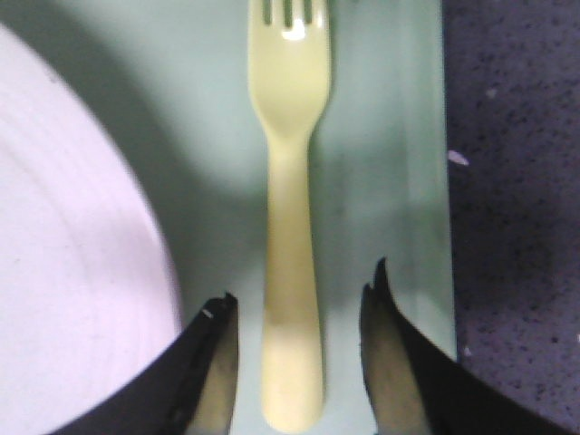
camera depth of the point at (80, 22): 14 cm.
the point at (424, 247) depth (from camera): 15 cm.
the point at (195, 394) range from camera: 8 cm.
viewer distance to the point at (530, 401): 16 cm.
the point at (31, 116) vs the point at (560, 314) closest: The point at (31, 116).
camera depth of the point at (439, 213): 14 cm.
